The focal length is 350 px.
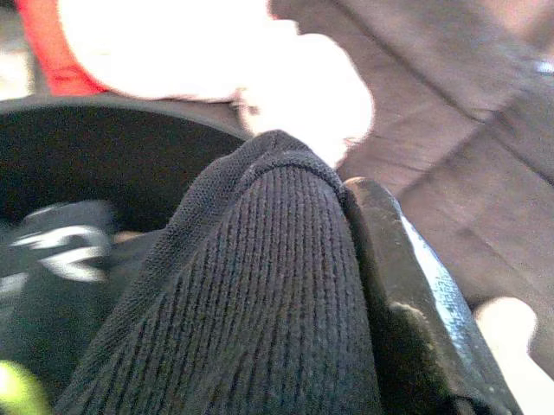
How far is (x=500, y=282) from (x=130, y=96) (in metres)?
0.812

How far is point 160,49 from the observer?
614 millimetres

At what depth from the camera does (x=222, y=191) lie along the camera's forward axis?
87mm

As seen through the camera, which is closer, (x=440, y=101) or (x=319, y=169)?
(x=319, y=169)

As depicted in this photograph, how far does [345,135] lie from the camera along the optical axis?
26.54 inches

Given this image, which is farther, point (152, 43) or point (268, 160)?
point (152, 43)

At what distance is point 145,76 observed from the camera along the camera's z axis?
24.76 inches

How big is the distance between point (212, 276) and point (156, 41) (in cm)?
65.0

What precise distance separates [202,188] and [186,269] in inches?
1.20

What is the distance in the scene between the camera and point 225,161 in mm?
97

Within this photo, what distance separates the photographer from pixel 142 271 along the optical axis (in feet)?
0.253

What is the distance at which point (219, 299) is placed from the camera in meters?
0.061

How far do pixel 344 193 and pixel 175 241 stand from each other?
0.042 metres

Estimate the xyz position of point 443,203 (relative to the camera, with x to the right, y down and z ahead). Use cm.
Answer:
(36.5, -0.3, 76.6)

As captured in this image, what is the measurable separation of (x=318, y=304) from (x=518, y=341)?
697 millimetres

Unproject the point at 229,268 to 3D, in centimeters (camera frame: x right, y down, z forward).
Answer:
(-0.8, 1.1, 6.3)

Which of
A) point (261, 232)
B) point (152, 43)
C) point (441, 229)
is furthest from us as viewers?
point (441, 229)

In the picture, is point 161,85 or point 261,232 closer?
point 261,232

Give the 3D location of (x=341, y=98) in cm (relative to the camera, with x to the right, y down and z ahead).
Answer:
(12.5, -20.6, 67.6)

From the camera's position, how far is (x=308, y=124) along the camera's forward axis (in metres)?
0.674

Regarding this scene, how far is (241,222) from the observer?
0.069 m

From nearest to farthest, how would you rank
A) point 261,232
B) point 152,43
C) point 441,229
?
point 261,232 → point 152,43 → point 441,229

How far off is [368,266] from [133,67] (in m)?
0.661
